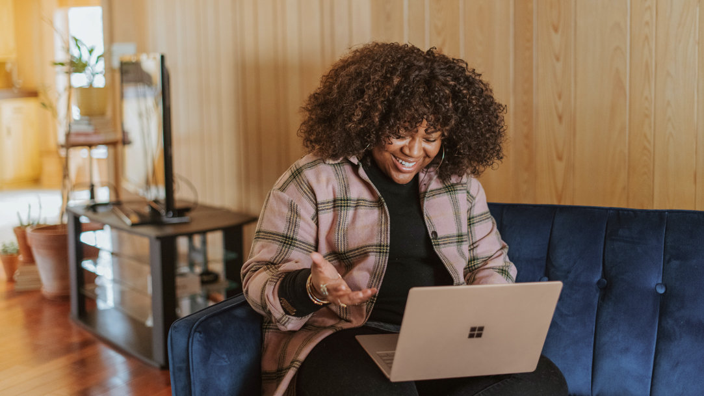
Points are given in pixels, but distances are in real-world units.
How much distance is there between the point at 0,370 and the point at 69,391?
42 cm

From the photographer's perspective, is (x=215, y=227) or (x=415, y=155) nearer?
(x=415, y=155)

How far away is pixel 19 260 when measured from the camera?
12.6 feet

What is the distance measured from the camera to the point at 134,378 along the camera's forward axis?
2535 mm

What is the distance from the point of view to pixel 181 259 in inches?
126

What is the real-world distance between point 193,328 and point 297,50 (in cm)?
149

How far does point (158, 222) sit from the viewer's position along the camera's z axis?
8.74ft

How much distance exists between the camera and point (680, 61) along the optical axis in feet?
5.72

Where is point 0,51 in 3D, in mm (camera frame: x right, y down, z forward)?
(-3552, -1477, 6508)

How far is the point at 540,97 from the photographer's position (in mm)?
1976

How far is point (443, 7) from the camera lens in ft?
6.92

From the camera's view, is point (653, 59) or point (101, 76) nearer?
point (653, 59)

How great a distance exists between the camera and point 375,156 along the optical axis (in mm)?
1604

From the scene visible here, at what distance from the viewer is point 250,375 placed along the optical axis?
4.70ft

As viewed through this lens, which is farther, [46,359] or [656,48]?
[46,359]

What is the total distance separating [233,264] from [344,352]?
4.95ft

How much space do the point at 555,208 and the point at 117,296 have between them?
8.25ft

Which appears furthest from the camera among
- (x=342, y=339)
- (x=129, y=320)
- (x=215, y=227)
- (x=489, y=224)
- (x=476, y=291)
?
(x=129, y=320)

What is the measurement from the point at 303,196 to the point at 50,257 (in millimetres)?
2471

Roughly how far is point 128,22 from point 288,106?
1412 millimetres

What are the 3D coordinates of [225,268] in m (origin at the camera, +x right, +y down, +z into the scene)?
(-0.56, 0.31, 2.83)

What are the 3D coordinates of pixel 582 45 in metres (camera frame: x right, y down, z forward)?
(0.67, -0.44, 1.88)

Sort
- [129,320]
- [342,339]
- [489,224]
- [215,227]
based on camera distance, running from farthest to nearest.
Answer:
[129,320] → [215,227] → [489,224] → [342,339]
